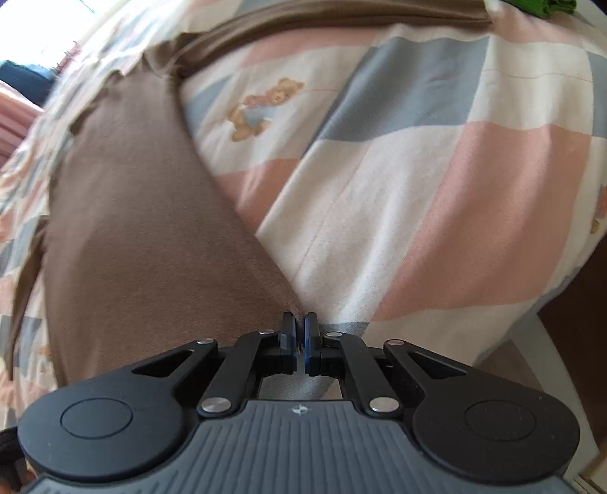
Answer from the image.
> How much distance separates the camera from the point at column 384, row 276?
I'd say 15.2 centimeters.
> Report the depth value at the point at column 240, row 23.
25.1 centimeters from the camera.
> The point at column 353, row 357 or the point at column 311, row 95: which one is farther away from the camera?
The point at column 311, row 95 lies farther out.
